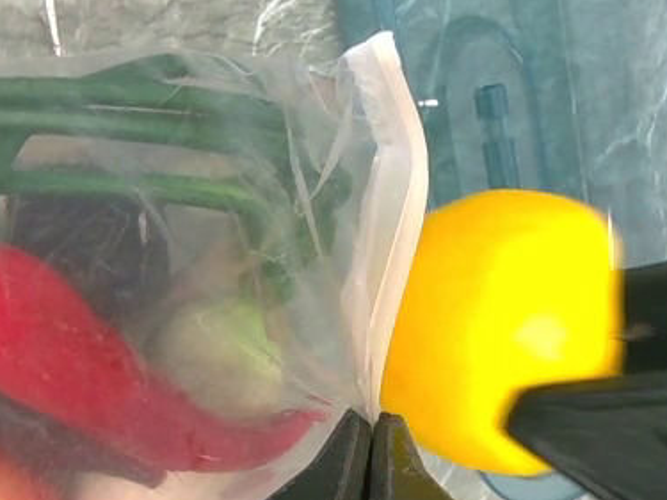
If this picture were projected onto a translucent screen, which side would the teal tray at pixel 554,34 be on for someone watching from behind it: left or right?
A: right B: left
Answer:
B
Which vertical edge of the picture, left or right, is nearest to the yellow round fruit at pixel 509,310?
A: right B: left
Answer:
A
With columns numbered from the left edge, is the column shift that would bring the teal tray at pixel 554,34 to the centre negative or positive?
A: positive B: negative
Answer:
B
